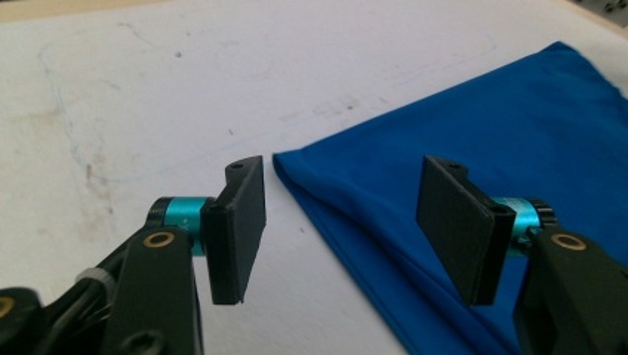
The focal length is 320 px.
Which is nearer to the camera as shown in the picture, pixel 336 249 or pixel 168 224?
pixel 168 224

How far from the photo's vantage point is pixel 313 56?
0.294 m

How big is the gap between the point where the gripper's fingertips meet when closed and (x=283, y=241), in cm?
7.6

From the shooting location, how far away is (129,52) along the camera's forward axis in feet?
0.862

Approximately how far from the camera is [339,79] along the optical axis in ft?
0.914

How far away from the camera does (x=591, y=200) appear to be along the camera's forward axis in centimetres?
22.8

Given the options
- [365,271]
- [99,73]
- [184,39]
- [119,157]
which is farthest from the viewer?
[184,39]

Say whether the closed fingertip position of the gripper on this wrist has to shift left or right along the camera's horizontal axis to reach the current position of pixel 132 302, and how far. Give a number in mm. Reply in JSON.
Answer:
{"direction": "left", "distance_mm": 40}

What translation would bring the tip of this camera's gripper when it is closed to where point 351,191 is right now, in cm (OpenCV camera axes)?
(1.3, 0.1, 8.3)

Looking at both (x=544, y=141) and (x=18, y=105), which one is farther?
(x=544, y=141)

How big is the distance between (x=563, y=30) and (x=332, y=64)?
34.6 centimetres

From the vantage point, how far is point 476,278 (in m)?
0.079

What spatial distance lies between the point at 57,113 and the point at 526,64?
1.343 feet

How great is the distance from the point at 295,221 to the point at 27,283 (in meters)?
0.131

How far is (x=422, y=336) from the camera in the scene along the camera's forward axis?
0.517 ft

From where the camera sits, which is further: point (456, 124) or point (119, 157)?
point (456, 124)

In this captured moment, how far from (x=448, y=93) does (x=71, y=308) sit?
291 millimetres

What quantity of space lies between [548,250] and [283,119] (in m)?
0.194

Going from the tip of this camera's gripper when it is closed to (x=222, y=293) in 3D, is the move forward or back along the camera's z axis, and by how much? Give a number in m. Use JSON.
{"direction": "back", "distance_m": 0.032}

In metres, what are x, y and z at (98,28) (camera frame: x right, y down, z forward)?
(-0.187, -0.129, 0.277)

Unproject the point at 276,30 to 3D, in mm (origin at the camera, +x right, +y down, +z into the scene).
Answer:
(-37, -144, 314)

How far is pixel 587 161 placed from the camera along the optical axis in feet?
0.832

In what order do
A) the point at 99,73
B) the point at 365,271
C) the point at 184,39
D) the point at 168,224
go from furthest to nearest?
the point at 184,39 > the point at 99,73 > the point at 365,271 > the point at 168,224

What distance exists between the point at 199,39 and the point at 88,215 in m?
0.185

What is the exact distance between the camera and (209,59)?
0.271 m

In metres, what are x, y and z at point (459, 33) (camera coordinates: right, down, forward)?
(0.167, -0.166, 0.367)

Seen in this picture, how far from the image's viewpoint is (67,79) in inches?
9.20
